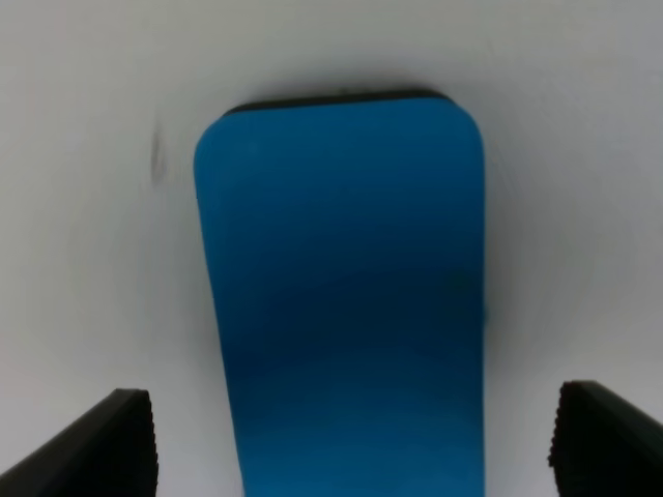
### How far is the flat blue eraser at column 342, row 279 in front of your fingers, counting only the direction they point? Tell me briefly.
1.0 cm more.

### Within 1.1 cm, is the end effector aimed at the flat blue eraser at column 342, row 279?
no

